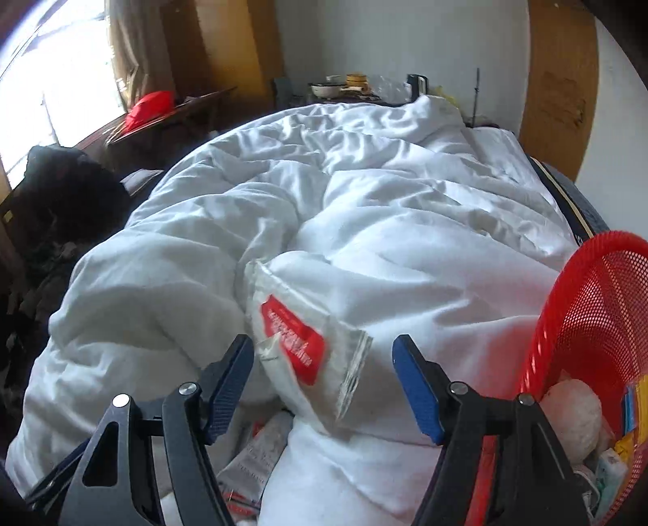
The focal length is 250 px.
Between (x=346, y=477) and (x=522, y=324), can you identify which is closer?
(x=346, y=477)

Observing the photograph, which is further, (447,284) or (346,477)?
(447,284)

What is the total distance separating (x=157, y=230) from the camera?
0.836 feet

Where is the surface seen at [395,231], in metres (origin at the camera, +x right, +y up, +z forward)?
(0.080, 0.045, 0.266)

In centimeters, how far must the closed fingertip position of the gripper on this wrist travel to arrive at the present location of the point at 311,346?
2.3

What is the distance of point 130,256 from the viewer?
0.193 meters

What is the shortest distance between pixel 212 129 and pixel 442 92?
168.1cm

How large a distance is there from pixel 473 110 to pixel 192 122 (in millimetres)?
2244

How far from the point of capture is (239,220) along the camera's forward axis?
1.114ft

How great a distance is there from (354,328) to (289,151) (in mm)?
551

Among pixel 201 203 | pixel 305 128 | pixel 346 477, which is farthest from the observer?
pixel 305 128

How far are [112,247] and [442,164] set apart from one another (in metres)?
0.551

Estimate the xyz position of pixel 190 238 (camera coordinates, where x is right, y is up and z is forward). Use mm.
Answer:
(-162, 42, 273)

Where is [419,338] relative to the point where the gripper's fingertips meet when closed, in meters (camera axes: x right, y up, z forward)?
(0.063, -0.007, 0.025)

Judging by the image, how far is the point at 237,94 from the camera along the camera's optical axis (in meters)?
1.559

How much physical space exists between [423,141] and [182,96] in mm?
2285

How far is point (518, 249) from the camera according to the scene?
0.950 feet

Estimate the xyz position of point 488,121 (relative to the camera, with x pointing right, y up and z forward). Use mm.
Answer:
(1558, 1423, 1636)

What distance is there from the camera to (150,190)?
994mm

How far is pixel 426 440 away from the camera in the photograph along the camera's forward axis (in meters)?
0.125

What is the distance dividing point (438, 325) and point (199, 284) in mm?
211

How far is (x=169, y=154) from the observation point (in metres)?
1.481

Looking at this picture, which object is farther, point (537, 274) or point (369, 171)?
point (369, 171)

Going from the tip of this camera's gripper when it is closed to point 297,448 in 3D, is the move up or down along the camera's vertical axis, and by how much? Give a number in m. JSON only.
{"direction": "down", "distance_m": 0.094}

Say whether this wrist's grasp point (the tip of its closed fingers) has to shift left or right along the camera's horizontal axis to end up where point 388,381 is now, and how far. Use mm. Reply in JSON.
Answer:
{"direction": "right", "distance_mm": 40}

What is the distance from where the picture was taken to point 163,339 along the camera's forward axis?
0.190 meters

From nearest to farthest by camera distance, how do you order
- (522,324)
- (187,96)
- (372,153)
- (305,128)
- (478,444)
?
(478,444), (522,324), (372,153), (305,128), (187,96)
